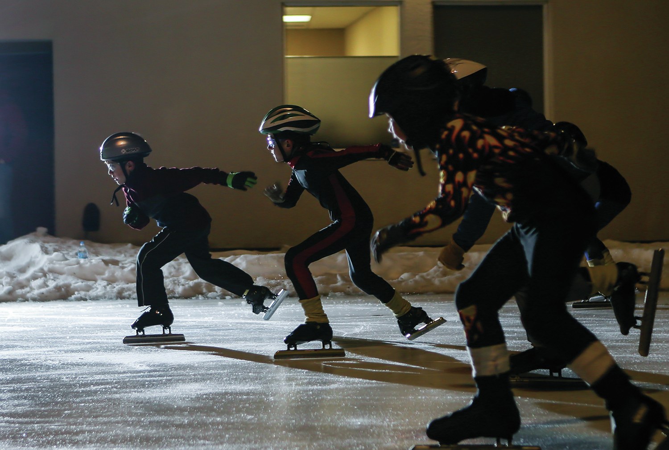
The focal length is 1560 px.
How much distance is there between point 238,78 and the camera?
87.5ft

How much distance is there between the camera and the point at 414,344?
11367 mm

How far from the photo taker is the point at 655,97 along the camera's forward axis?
27.5m

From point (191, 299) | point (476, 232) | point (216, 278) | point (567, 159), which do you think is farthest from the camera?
point (191, 299)

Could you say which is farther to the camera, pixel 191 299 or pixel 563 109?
pixel 563 109

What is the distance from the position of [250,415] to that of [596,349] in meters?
2.22

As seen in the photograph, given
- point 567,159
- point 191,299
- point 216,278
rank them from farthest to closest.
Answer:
point 191,299, point 216,278, point 567,159

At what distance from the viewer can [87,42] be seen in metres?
26.6

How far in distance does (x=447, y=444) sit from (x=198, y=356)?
508 cm

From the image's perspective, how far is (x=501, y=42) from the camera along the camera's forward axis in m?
26.7

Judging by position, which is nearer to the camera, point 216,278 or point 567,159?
point 567,159

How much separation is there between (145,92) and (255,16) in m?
2.29

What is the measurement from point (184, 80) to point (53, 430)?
20480 millimetres

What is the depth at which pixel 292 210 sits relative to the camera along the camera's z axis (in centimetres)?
2662

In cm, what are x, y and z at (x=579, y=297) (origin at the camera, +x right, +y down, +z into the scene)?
(109, 33, 698)

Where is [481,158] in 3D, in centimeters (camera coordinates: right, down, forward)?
(51, -23, 547)

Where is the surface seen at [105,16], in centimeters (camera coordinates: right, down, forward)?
(-391, -356, 2662)

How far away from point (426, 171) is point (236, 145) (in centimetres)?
329

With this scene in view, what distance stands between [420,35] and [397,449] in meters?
21.4

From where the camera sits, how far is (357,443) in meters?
5.87

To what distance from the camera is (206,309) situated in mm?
16734

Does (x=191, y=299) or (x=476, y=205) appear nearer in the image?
(x=476, y=205)

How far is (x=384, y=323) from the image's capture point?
13.9 metres
